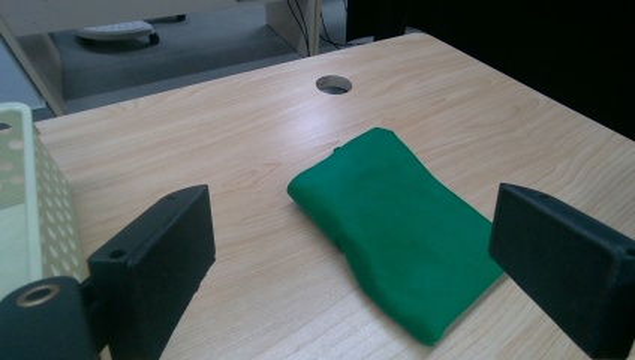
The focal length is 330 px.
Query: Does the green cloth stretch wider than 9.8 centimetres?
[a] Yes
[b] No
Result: [a] Yes
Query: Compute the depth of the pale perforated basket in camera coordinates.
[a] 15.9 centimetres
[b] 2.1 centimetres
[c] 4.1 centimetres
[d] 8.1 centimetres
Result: [a] 15.9 centimetres
